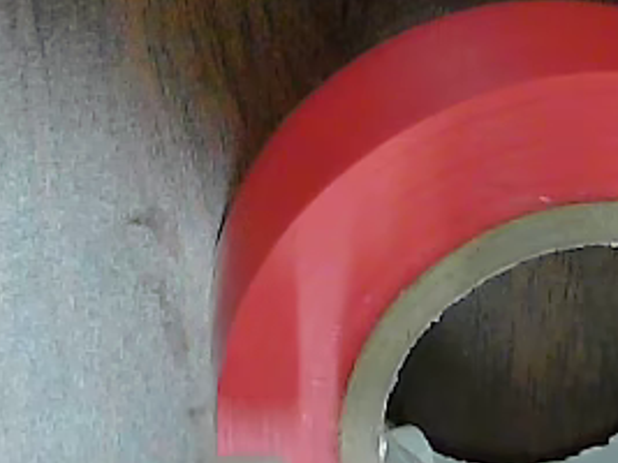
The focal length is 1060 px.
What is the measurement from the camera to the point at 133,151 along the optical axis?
10.6cm

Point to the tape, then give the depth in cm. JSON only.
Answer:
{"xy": [542, 151], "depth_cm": 8.7}

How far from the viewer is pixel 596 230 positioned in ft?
0.29

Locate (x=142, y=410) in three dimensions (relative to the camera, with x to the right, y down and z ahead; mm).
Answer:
(-20, 21, 123)

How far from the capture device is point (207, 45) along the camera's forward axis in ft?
0.33

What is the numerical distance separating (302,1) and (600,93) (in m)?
0.03

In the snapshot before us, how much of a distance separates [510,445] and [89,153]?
6.1cm

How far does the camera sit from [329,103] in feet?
0.32

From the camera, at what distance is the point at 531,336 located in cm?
11.9

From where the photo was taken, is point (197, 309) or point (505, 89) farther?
point (197, 309)

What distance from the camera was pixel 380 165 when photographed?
0.287 feet

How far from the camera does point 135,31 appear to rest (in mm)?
99

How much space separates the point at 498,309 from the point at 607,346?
15 mm

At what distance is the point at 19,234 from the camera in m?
0.11

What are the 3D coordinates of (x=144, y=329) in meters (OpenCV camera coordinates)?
(-0.018, 0.011, 0.117)
